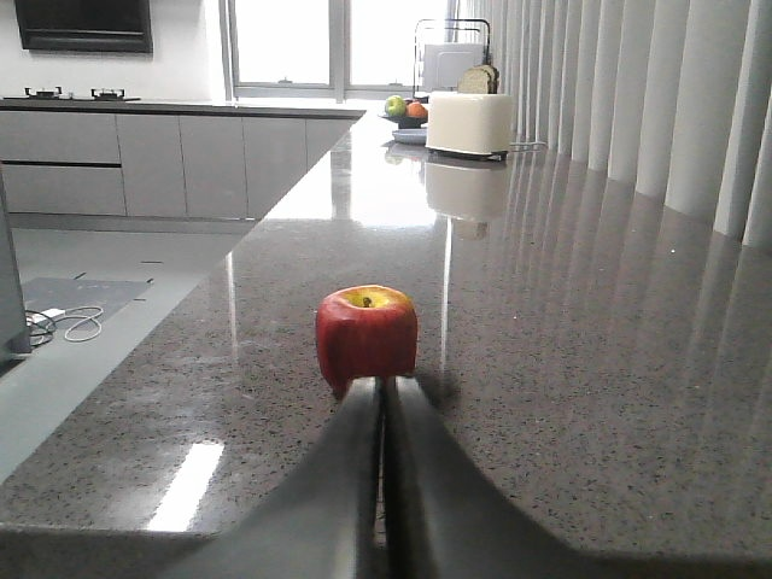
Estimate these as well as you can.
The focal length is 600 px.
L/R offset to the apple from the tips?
1.0 centimetres to the left.
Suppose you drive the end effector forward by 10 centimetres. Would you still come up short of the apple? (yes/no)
Yes.
